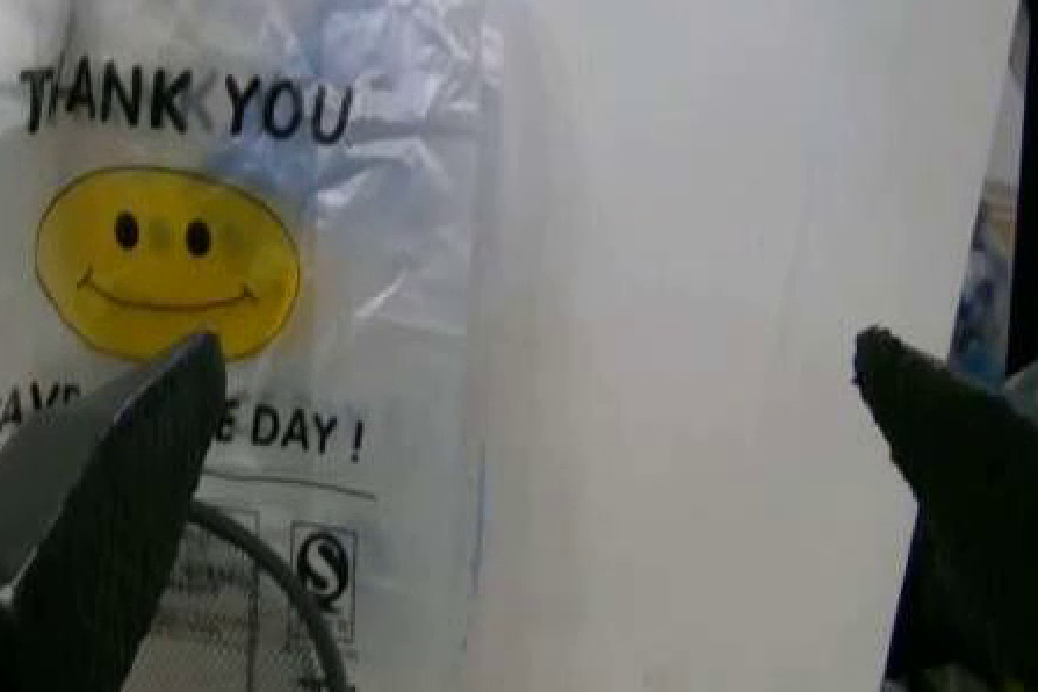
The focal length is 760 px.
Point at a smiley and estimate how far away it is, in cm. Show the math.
Position in the image: (154, 254)
Edges: (35, 263), (298, 263)
Span in pixels = 298 - 35 = 263 px
Physical span: about 15.0 cm
Depth = focal length * physical span / span in pixels = 760 * 15.0 / 263 = 43.3 cm
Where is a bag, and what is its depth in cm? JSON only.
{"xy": [124, 119], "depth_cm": 40.6}
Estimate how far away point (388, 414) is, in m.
0.441
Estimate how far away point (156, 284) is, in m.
0.427
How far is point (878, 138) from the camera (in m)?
0.467
